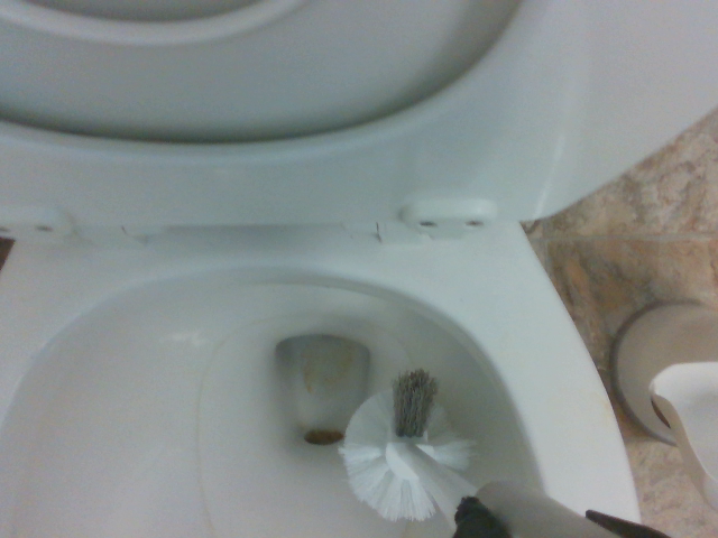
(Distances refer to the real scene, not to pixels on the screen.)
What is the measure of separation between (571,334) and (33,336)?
0.268 m

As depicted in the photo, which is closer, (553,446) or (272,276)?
(553,446)

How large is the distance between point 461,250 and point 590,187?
8.8cm

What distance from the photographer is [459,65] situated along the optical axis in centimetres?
20.7

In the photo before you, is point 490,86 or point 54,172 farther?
point 54,172

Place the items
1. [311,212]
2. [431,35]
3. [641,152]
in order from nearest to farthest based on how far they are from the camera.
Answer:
1. [431,35]
2. [641,152]
3. [311,212]

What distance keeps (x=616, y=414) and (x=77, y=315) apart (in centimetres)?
53.8

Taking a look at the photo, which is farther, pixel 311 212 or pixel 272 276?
pixel 272 276

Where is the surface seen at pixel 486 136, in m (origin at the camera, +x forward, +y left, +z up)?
(0.233, -0.042, 0.044)

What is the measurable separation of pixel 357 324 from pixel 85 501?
0.216 metres

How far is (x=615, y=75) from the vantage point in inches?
7.84

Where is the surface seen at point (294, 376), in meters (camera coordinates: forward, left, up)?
(0.611, 0.061, -0.101)

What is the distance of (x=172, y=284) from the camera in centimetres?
36.4

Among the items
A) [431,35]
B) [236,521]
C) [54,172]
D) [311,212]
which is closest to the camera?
[431,35]

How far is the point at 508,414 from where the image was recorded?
33.5cm

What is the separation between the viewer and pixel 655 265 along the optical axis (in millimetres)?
706

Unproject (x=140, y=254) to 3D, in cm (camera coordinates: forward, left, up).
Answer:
(34.9, 11.3, 0.5)

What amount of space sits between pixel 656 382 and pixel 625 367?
55mm

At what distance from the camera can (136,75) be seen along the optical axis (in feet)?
0.740

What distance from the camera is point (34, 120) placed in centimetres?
24.7

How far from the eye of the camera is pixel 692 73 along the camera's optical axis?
0.196 m

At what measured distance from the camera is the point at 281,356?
59.4cm

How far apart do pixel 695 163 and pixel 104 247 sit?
61.5cm
